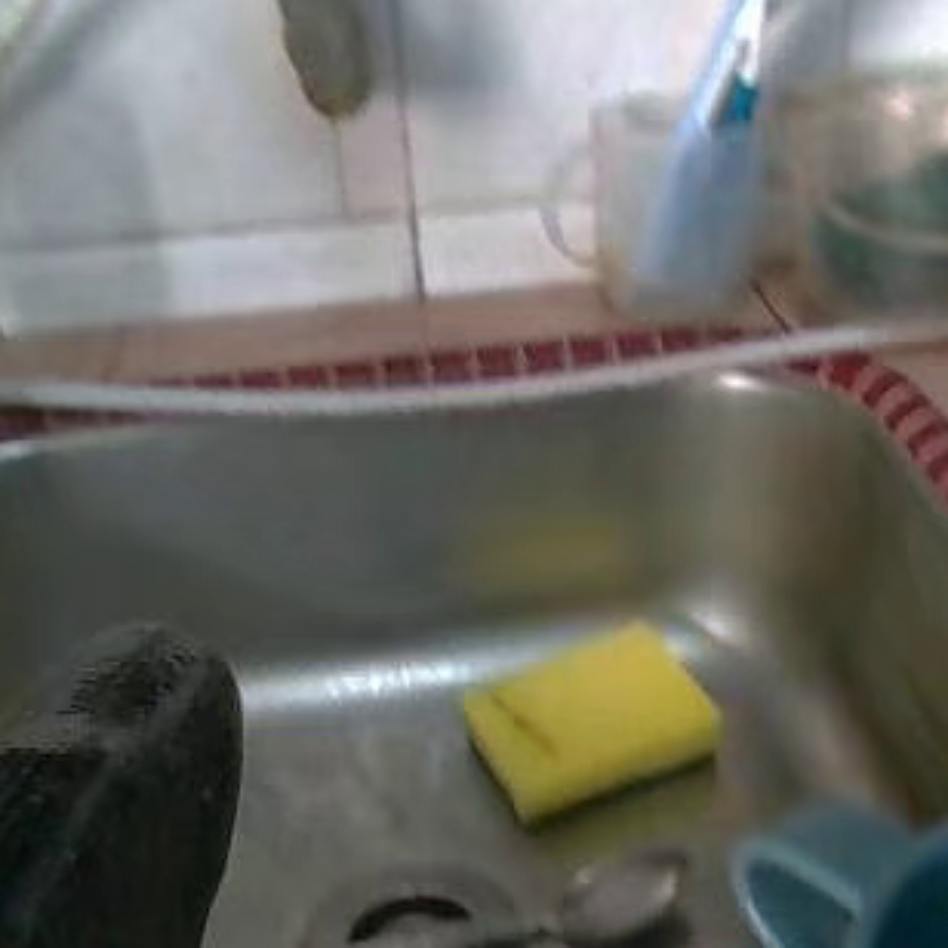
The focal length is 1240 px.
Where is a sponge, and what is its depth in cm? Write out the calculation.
Pixel: (607, 712)
Edge pixels: (491, 767), (691, 680)
Apparent size = √((691 - 491)² + (767 - 680)²) = 218 px
Physical size ≈ 9.7 cm
Distance from the camera = focal length · physical size / apparent size = 1240 · 9.7 / 218 = 55.2 cm
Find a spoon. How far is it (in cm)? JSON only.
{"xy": [620, 897], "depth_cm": 47.7}
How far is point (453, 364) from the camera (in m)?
0.519
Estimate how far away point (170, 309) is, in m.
0.566
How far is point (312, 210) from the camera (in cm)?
55.0
